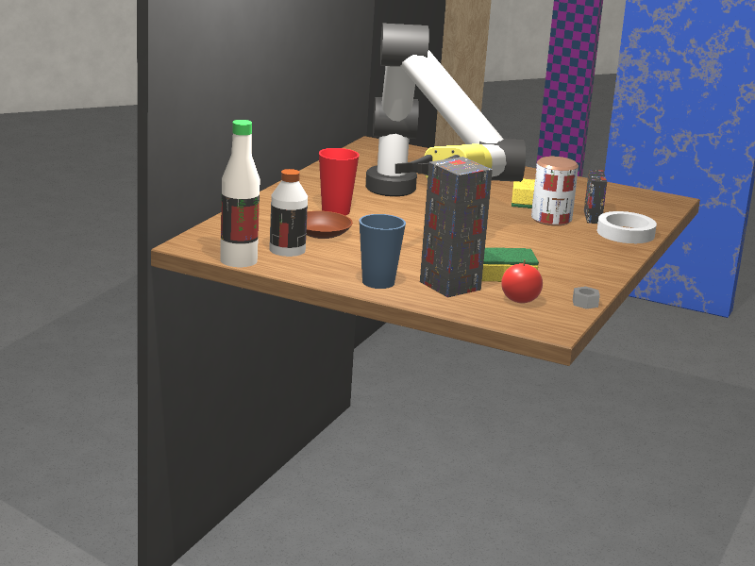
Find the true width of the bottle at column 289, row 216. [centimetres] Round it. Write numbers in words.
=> six centimetres
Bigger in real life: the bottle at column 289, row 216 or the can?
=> the bottle
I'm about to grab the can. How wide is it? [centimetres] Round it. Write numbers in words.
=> seven centimetres
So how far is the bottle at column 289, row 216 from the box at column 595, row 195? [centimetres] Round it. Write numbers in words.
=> fifty-nine centimetres
